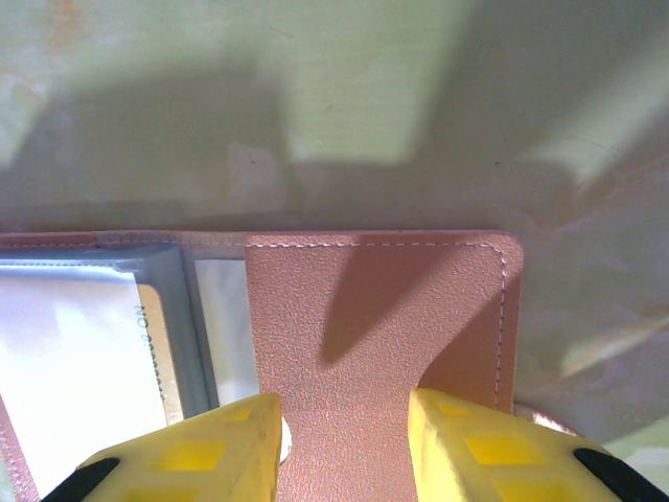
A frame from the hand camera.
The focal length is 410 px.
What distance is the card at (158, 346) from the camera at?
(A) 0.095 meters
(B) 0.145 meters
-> (A)
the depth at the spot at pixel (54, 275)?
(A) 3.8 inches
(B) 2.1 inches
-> (A)
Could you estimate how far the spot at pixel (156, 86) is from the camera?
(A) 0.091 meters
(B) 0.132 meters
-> (A)
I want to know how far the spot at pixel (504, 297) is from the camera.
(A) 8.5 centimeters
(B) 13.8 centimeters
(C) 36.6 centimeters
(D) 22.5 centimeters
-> (A)
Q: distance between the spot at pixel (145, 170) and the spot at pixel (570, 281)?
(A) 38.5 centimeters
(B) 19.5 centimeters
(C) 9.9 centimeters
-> (C)
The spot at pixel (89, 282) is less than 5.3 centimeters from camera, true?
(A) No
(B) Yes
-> (A)
